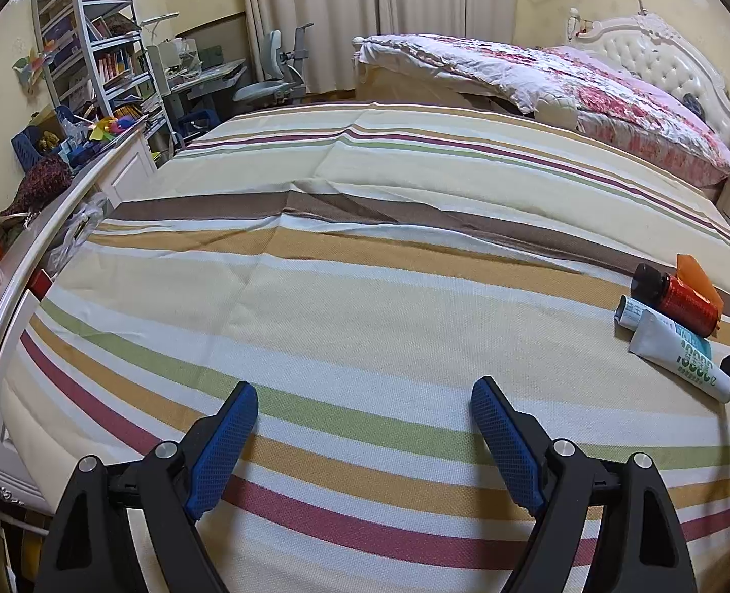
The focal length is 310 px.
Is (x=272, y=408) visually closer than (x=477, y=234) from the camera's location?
Yes

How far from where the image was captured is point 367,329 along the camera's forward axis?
0.457 ft

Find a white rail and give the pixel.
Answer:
(19,277)

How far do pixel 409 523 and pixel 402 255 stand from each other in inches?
5.08

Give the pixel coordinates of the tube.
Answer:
(673, 350)

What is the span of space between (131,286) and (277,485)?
0.168m

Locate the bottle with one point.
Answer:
(677, 299)

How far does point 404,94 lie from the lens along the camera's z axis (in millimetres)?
1183

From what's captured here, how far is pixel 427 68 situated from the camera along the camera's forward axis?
80.6 centimetres

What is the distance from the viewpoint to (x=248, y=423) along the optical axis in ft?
0.339

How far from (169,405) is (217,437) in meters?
0.063

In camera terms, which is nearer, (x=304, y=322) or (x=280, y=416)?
(x=280, y=416)

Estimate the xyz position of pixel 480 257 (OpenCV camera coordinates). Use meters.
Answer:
(0.064, -0.022, 0.163)

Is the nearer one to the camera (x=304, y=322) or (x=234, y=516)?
(x=234, y=516)

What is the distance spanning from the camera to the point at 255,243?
0.184m

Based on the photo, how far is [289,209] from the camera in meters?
0.201

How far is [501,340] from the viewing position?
0.130 metres

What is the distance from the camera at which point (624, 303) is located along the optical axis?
0.125m

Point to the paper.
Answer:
(697, 277)

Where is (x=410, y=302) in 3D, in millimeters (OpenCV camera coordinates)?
(21, 3, 147)

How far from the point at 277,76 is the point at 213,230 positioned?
83.43 inches
